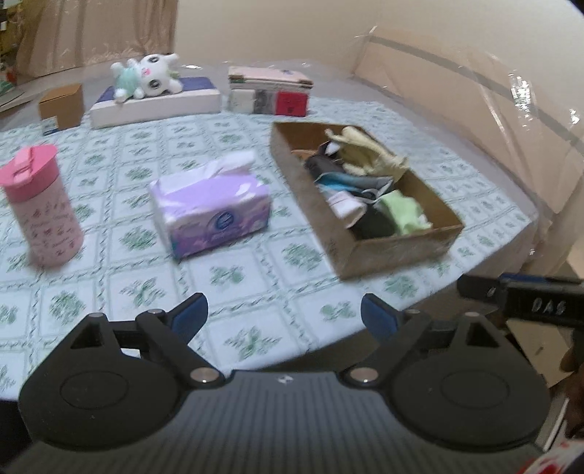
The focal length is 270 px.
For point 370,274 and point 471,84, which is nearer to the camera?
point 370,274

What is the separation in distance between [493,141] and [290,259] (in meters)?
1.195

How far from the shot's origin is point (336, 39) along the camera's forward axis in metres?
1.437

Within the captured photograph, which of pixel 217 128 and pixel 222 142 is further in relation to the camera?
pixel 217 128

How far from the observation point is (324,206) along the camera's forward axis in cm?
33.4

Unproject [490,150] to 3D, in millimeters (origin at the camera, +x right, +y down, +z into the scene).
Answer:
(942, -369, 950)

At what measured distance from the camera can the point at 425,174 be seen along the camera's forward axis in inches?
24.49

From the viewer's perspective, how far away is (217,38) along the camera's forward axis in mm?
1192

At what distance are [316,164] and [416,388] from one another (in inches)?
14.37

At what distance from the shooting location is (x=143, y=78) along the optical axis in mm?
534

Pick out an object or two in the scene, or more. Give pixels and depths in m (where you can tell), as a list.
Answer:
- purple tissue pack [212, 212]: 0.291 m
- pink lidded cup [42, 212]
- shallow cardboard box [398, 252]: 0.322 m
- white plush bunny [146, 75]: 0.534 m
- small brown carton [62, 104]
- light green cloth [402, 212]: 0.369 m

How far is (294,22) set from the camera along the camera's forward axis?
1272mm

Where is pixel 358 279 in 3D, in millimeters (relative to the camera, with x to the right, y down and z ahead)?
(91, 61, 328)

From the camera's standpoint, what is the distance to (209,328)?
253 millimetres

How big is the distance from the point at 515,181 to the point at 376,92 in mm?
889

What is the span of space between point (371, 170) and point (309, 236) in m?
0.168

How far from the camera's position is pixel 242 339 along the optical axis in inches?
9.86

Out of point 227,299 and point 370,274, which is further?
point 370,274
